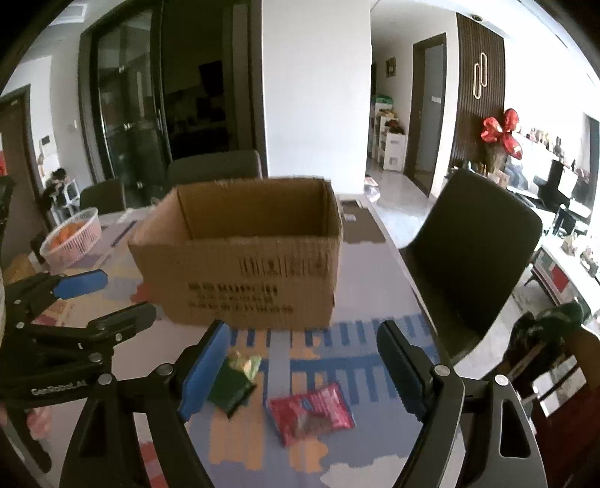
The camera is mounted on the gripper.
- how far away is the red packet @ column 311, row 412 from the table @ column 381, row 281
In inches, please.
- About 9 in
- What's the depth to the surface at column 292, row 120? In inches, please.
- About 45 in
- Judging from the image, how far is the surface at column 188, row 192 from the green packet @ column 230, row 388? In inches, please.
- About 11 in
- From where this photo was taken, how far away is the green packet @ column 230, row 388? In inches, please.
- About 9 in
- So how far is the surface at column 399, row 110 from the surface at column 292, row 120? In inches, please.
- About 110 in
- What depth would a depth sensor at the camera report for the red packet @ column 311, row 412? In inches, please.
- About 8 in
- Given 30 in, is the table @ column 381, row 281 nearer the camera than that? Reply YES or NO.
- YES
